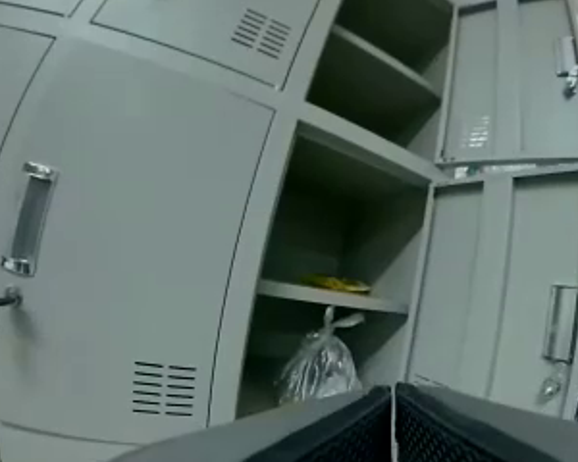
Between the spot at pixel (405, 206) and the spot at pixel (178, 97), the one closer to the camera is the spot at pixel (178, 97).
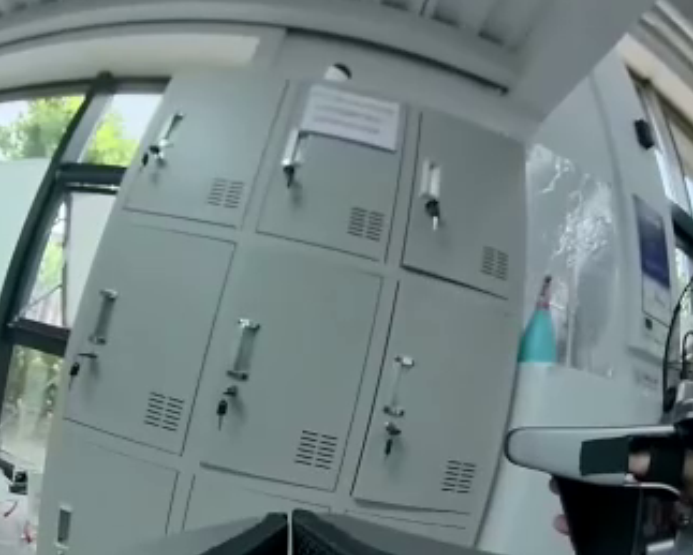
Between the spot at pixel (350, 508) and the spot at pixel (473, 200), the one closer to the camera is the spot at pixel (350, 508).
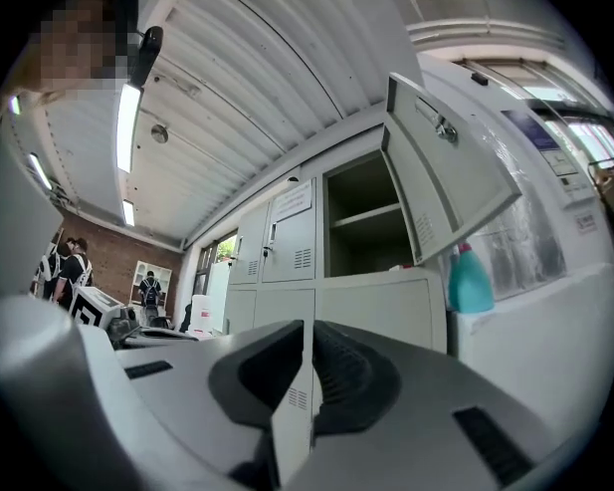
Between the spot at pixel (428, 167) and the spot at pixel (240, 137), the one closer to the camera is the spot at pixel (428, 167).
